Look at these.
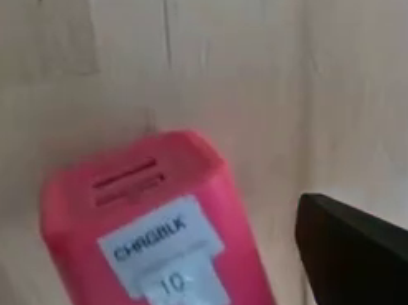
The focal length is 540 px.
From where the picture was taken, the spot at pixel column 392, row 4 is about 0.116 m away.
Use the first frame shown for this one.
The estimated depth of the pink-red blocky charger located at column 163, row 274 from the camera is 0.083 m.
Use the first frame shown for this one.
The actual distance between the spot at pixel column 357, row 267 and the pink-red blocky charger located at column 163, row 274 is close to 0.032 m.
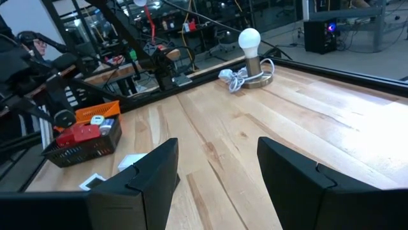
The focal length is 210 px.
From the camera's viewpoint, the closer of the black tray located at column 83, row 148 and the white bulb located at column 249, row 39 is the black tray.
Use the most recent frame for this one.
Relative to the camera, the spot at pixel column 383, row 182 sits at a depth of 0.235 m.
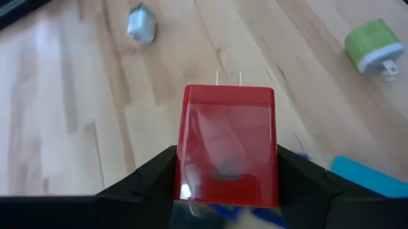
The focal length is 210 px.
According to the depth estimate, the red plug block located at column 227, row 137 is 0.091 m from the camera.
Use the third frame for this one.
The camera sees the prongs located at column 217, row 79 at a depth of 0.225 m.
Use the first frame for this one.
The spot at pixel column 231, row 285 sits 0.088 m from the camera.
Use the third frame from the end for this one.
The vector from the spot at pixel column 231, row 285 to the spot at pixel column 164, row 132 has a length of 0.036 m.
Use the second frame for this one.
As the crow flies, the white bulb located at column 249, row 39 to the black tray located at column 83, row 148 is 0.493 m.
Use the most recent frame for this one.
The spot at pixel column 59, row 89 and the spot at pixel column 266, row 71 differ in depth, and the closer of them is the spot at pixel column 266, row 71.
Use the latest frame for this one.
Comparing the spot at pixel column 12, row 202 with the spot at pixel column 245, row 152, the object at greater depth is the spot at pixel column 245, row 152.
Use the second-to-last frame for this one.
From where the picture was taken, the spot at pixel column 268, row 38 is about 4.514 m away.
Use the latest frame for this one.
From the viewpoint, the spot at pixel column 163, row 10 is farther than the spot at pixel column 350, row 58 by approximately 0.090 m.
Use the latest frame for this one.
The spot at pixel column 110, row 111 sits 0.261 m from the camera.
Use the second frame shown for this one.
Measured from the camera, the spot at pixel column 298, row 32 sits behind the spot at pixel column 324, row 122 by 3.777 m.
